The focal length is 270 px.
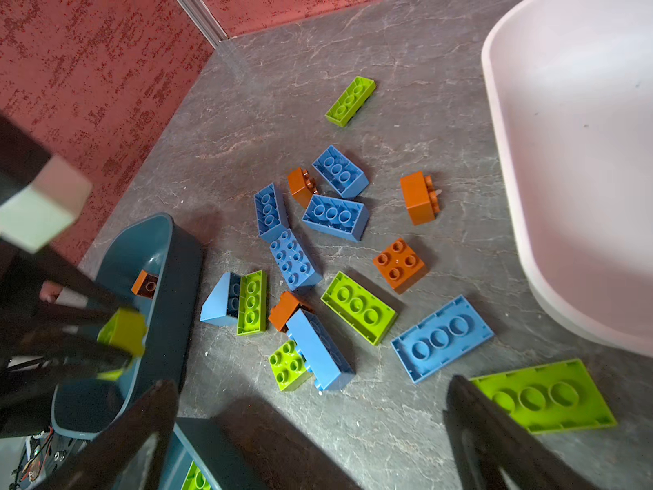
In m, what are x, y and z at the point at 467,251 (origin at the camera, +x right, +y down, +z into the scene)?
(0.115, 0.004, 0.235)

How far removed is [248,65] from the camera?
0.553m

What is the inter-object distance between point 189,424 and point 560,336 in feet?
0.959

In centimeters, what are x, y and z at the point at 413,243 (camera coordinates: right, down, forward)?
(7.8, -0.2, 25.8)

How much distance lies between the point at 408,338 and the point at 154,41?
2.618ft

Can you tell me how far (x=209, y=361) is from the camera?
313mm

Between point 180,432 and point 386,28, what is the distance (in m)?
0.505

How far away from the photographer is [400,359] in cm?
21.4

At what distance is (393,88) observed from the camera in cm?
34.1

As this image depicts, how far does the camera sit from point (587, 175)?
0.215 metres

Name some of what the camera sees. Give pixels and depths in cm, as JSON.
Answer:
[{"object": "flat green brick", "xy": [542, 396], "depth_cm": 17.6}]

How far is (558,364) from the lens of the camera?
6.98 inches

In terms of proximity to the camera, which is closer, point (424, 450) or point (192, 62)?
point (424, 450)

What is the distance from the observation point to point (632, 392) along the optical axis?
17.0 centimetres

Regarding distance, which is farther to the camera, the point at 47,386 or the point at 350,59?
the point at 350,59

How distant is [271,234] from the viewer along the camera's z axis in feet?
1.045

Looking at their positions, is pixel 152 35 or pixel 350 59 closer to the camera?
pixel 350 59

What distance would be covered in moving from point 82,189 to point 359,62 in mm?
381
